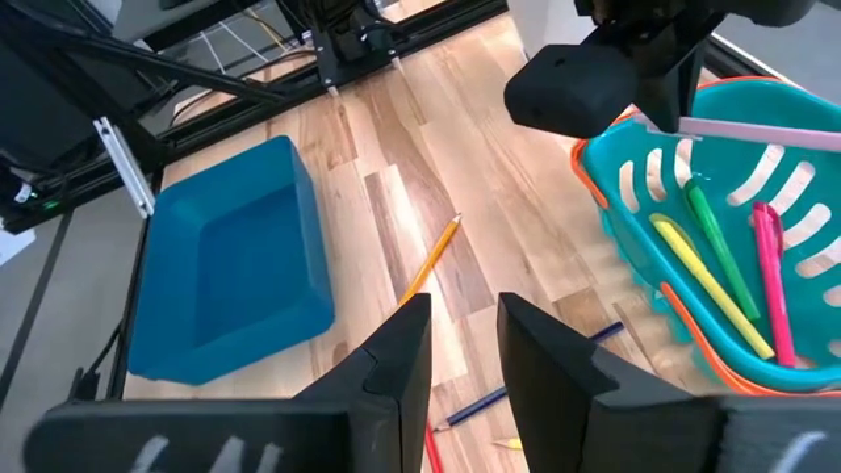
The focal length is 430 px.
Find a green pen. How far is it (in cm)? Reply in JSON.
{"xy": [699, 205], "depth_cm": 37.2}
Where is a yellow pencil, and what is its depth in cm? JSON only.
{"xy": [664, 225], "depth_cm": 37.3}
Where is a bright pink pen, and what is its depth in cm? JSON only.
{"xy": [766, 218], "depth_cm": 34.5}
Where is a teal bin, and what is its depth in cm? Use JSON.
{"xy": [234, 302], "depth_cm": 48.5}
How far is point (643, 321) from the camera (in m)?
0.345
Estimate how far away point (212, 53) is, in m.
2.824
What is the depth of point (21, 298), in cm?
205.4
